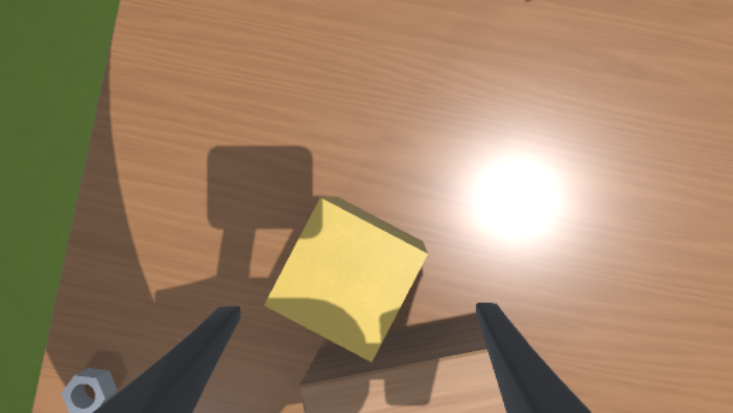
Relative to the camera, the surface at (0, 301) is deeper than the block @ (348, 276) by 107.8 cm.
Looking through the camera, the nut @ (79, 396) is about 24.9 cm away.
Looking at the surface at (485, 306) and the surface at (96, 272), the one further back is the surface at (96, 272).
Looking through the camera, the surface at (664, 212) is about 22.6 cm away.
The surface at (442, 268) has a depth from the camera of 23.7 cm.
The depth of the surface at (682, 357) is 22.8 cm.
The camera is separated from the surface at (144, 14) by 24.6 cm.
